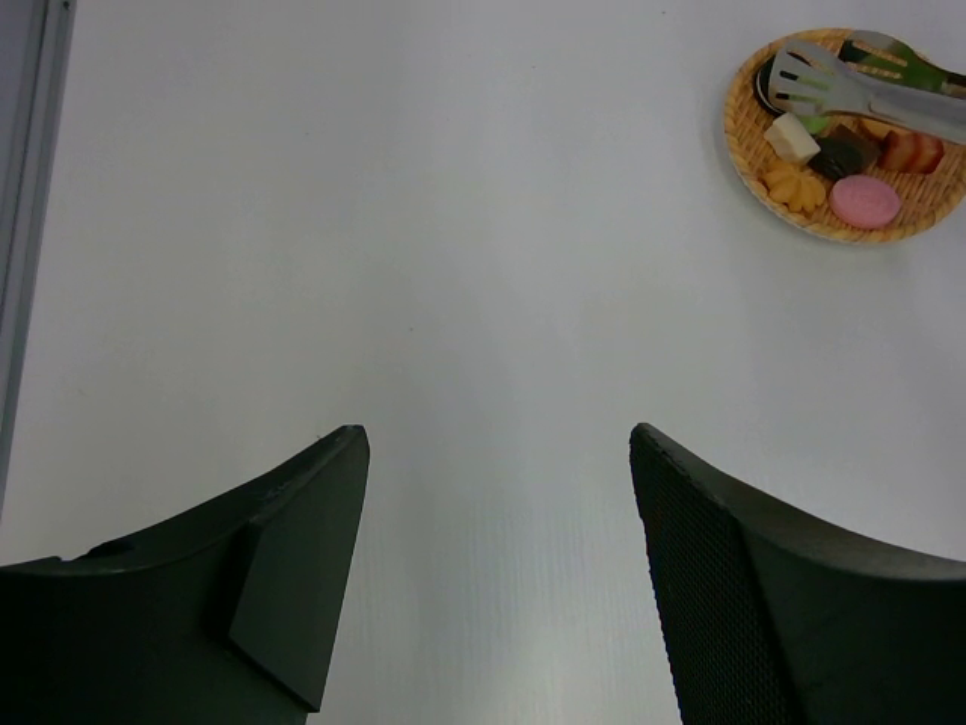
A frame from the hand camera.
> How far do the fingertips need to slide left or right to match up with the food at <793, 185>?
right by 19.9 centimeters
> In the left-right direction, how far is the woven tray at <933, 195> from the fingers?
right by 30.4 centimeters
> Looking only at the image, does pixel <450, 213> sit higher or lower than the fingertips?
higher
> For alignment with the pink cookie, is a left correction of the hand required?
nope
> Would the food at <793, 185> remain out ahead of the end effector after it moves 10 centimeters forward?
yep
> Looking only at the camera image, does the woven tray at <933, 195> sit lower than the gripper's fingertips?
nope
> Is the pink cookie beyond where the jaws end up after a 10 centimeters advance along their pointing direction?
yep
